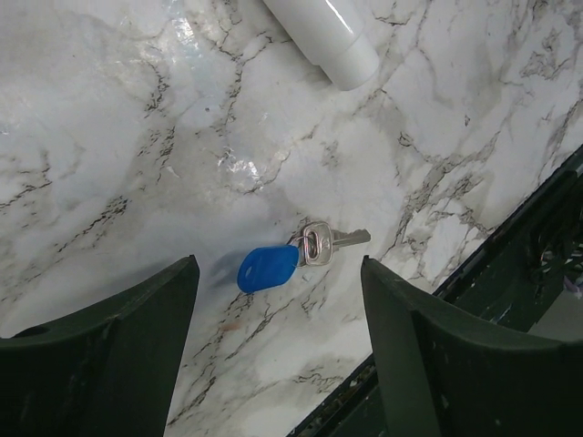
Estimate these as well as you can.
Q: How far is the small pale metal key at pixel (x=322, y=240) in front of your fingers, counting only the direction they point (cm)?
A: 4.2 centimetres ahead.
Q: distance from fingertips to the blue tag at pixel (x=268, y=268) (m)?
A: The gap is 0.021 metres.
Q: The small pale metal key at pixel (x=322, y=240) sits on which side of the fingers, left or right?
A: Right, that's it.
